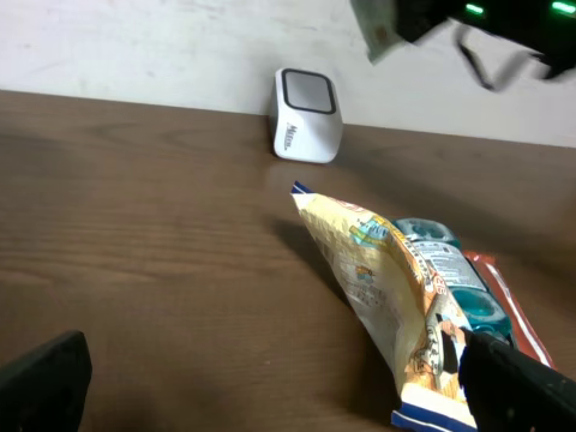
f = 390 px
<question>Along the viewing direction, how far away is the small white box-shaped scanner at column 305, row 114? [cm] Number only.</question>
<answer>49.8</answer>
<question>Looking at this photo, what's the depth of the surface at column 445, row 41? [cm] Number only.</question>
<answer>63.6</answer>
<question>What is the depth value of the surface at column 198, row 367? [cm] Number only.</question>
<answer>25.6</answer>
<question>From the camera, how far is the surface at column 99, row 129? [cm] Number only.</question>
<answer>47.4</answer>
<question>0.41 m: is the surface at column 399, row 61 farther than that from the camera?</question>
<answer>yep</answer>
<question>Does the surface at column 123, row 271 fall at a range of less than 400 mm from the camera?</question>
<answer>yep</answer>
